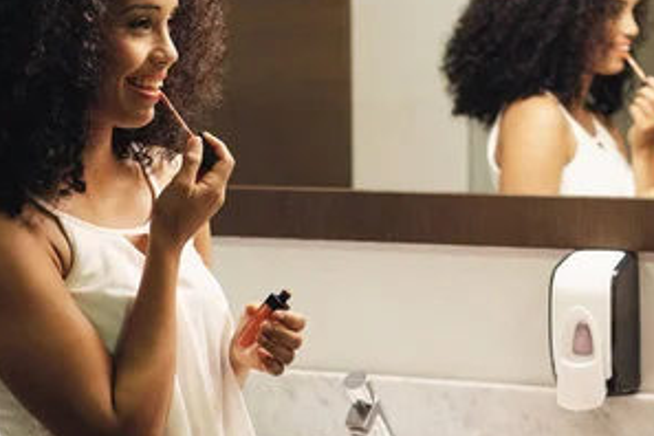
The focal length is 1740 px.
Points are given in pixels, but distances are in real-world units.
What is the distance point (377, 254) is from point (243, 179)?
0.83 ft

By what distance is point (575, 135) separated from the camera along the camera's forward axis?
2.29 metres

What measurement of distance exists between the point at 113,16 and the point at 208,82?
0.77 feet

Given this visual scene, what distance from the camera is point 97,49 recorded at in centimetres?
162

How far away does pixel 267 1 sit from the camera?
8.31 feet

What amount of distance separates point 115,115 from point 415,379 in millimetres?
771

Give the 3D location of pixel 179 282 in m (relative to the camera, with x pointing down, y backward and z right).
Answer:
(0.06, -1.71, -0.14)

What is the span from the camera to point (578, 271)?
211 centimetres

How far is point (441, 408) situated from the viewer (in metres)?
2.28

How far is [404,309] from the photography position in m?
2.33

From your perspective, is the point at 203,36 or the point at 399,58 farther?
the point at 399,58

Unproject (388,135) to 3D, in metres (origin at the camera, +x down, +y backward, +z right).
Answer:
(-0.12, -2.45, 0.09)

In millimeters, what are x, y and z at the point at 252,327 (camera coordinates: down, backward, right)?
(110, -1768, -75)

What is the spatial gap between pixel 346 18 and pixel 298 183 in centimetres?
25

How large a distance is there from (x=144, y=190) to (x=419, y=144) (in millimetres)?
739

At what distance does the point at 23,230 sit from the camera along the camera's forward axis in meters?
1.57

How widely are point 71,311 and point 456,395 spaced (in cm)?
82

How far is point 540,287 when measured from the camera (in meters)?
2.23

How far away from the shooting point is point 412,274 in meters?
2.32

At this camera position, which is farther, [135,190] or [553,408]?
[553,408]

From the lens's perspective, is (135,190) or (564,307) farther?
(564,307)
